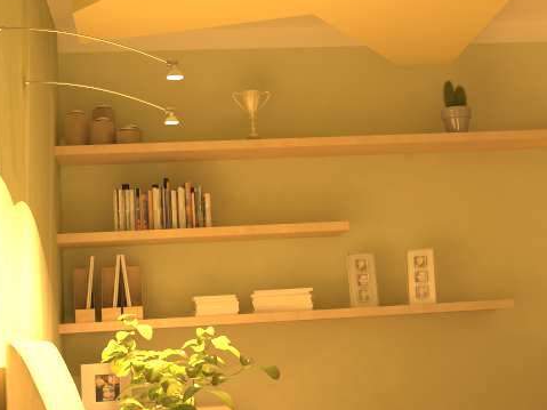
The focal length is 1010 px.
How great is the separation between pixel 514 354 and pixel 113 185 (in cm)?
213

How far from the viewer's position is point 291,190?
499 centimetres

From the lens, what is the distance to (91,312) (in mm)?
4532

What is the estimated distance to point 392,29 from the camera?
4.37m

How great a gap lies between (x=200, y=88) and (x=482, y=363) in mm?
1938

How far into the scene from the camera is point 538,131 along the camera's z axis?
4.85m

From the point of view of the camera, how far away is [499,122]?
203 inches

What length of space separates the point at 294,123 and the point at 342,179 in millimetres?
367

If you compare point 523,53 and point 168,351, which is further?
point 523,53

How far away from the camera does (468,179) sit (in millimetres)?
5095

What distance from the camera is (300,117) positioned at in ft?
16.5

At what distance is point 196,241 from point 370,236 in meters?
0.86

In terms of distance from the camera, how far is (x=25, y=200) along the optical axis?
3.46 m

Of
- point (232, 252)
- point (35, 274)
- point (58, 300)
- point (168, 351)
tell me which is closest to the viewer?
point (168, 351)

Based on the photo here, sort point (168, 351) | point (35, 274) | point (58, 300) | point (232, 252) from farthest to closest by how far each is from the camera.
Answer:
point (232, 252) > point (58, 300) > point (35, 274) > point (168, 351)

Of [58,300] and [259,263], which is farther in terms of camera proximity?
[259,263]

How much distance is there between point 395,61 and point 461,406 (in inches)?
67.1

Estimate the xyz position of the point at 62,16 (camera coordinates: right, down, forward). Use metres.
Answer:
(-0.99, -0.88, 4.72)

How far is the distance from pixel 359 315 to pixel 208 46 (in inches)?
60.4

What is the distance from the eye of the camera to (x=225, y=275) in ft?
16.1

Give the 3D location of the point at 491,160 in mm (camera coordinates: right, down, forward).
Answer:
(1105, -226, 5123)

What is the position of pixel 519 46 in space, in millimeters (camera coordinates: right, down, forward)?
(1272, -823, 5226)
